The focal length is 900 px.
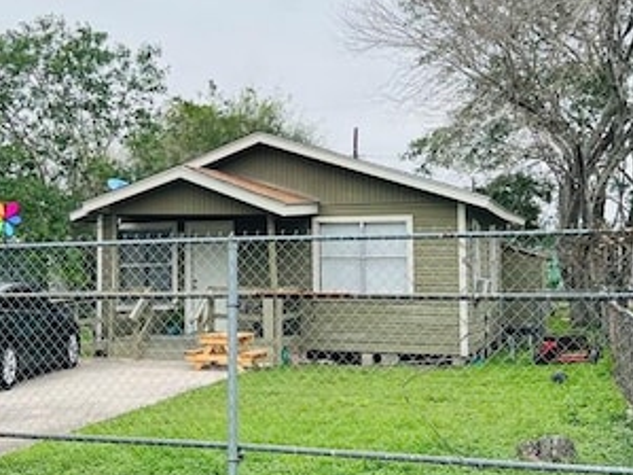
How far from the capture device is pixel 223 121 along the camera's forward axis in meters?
32.2

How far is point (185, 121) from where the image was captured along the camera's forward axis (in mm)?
31572

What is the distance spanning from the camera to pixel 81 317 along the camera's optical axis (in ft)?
51.0

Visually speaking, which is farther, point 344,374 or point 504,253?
point 504,253

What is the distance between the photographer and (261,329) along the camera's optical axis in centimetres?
1469

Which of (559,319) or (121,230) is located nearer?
(121,230)

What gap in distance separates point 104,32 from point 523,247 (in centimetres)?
1686

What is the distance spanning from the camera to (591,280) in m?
10.9

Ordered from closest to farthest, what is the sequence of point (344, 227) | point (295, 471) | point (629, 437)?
point (295, 471), point (629, 437), point (344, 227)

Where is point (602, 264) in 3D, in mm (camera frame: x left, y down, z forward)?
(-3705, 347, 12349)

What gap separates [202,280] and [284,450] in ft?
33.7

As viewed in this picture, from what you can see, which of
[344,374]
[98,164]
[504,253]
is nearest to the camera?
[344,374]

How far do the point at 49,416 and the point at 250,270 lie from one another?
7.17m

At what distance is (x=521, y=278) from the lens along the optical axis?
62.4 feet

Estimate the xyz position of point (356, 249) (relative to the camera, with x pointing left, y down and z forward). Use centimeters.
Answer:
(-64, 19, 1497)

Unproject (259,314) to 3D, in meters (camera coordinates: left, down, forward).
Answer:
(0.97, 1.29, 14.94)

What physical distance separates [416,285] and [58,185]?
57.4ft

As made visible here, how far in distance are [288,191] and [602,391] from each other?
6.71 m

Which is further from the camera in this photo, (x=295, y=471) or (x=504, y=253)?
(x=504, y=253)

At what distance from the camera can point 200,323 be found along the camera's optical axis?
1467 cm

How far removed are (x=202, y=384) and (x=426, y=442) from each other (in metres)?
4.53

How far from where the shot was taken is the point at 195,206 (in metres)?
14.8

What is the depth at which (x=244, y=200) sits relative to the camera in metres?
14.3
